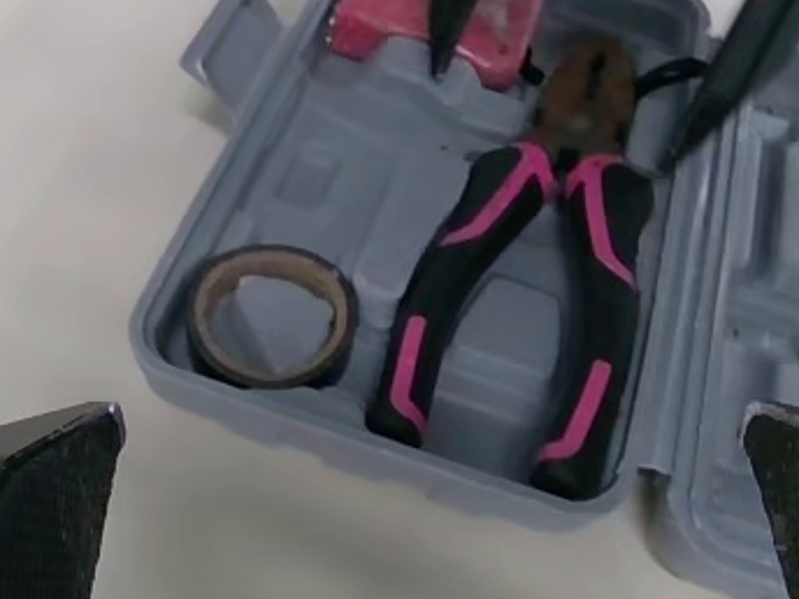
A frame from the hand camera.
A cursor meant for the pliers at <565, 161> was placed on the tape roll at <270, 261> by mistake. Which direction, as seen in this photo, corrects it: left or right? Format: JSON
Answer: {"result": "right"}
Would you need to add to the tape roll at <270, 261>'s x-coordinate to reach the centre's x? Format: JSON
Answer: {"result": "yes"}
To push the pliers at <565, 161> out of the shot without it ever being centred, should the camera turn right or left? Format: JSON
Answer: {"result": "left"}
